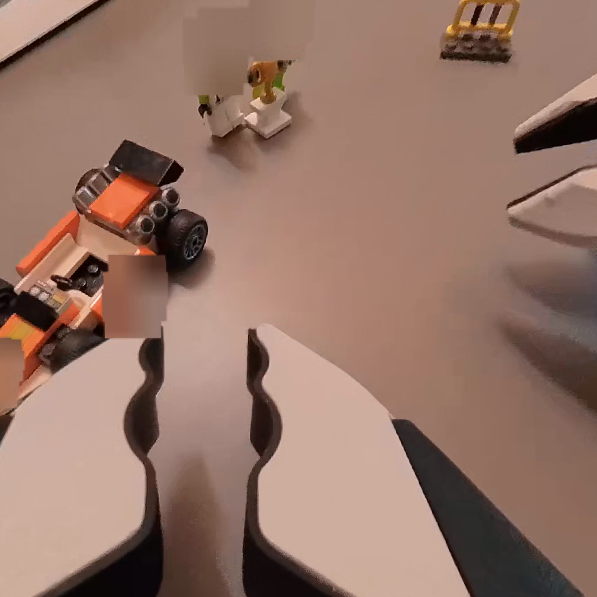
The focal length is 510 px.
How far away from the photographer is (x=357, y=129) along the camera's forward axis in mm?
257

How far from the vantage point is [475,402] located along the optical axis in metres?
0.184

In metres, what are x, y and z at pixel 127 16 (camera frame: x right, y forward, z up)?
(-0.100, 0.302, 0.159)

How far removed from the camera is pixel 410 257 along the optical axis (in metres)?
0.217

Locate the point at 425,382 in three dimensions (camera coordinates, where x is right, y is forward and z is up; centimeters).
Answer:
(4.3, 18.6, -3.1)

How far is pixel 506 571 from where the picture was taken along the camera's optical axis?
6.9cm

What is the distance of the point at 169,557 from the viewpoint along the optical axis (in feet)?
0.474

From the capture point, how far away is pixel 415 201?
23.4 centimetres

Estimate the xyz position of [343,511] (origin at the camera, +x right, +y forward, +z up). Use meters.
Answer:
(0.006, 0.074, -0.032)

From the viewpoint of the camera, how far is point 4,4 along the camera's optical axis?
0.298 meters

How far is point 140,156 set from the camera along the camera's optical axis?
195mm

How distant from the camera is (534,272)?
216 mm
